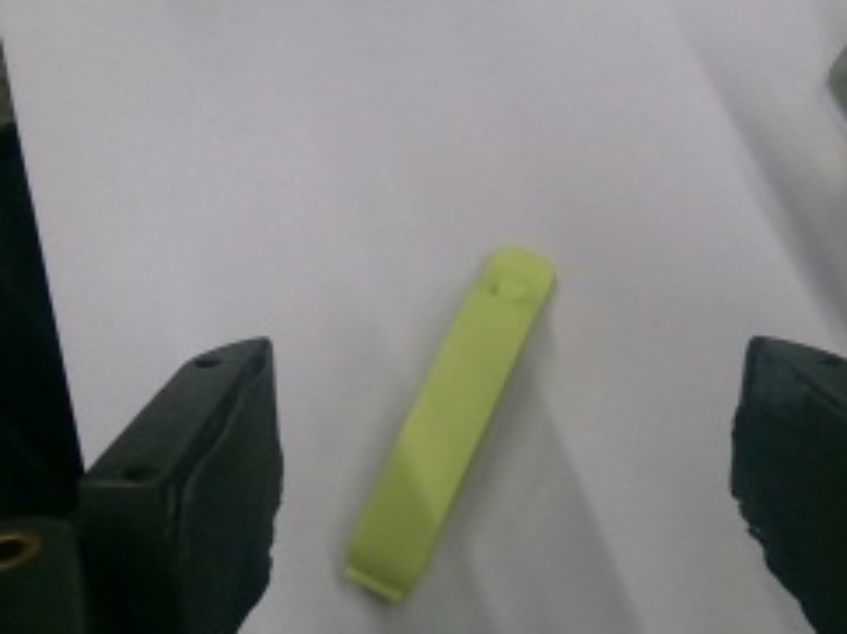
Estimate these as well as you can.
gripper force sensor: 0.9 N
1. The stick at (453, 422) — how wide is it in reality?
Close to 1.2 centimetres.
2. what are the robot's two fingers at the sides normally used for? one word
gripping
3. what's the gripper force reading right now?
the gripper force reads 0.9 N.
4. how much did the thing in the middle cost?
i can't tell its price from a photo.
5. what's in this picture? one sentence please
a long, thin yellow-green object lies on a white surface, with dark gripper fingers on either side.
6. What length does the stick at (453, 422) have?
Approximately 6.8 centimetres.
